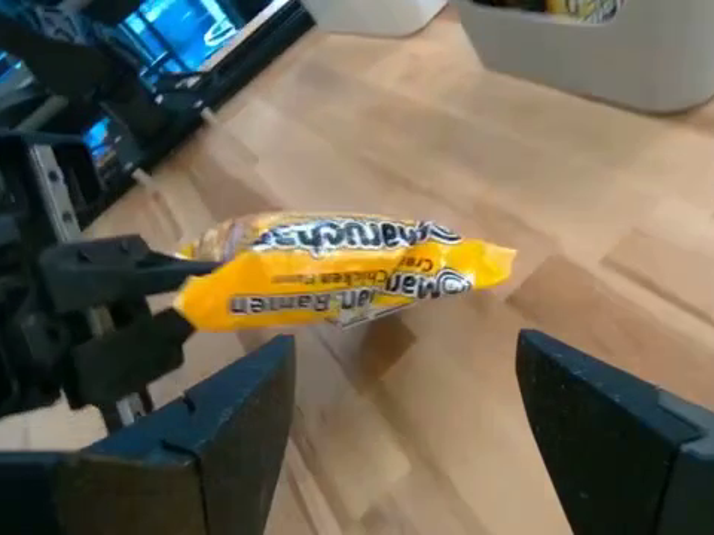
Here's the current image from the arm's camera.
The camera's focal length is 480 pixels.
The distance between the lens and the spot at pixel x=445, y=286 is 21 centimetres.
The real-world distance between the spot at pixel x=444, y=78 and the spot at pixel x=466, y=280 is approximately 24 centimetres.
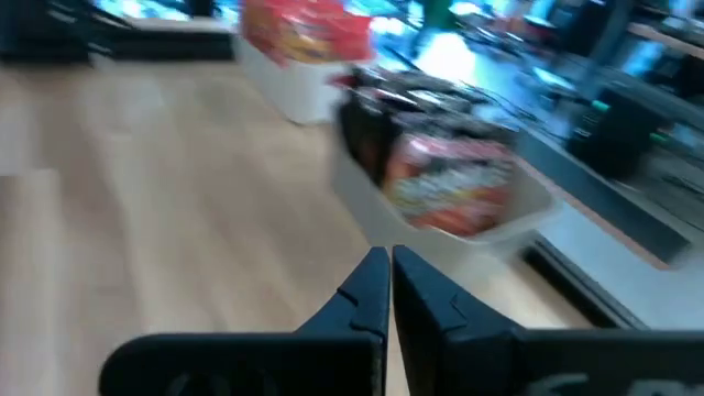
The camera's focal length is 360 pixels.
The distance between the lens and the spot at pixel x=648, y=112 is 223 centimetres.
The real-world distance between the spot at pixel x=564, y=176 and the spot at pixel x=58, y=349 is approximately 265 centimetres.
